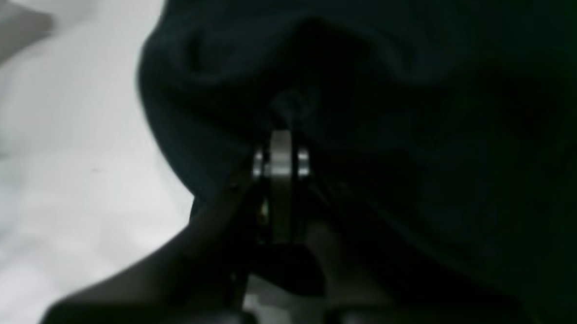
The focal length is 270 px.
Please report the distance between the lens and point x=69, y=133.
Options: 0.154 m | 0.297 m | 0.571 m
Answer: 0.154 m
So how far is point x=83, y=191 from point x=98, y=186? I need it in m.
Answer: 0.009 m
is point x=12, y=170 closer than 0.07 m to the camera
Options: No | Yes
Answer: No
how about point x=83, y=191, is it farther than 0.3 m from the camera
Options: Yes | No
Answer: No
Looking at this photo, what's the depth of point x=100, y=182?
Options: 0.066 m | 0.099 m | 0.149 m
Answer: 0.149 m
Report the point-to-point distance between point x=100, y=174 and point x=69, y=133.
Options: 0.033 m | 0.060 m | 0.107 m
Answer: 0.033 m
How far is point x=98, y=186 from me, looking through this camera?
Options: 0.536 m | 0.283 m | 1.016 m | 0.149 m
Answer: 0.149 m
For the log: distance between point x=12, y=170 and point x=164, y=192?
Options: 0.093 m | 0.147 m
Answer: 0.093 m
